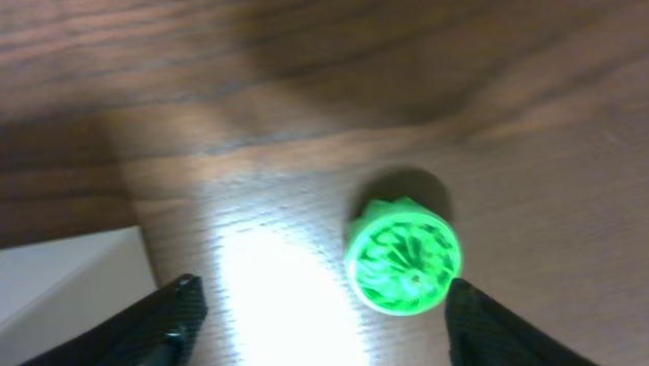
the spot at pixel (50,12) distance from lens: 14.0 cm
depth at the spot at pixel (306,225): 16.8 cm
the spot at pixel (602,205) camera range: 17.4 cm
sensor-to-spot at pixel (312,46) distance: 14.9 cm
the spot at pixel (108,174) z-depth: 15.7 cm
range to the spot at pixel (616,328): 19.1 cm
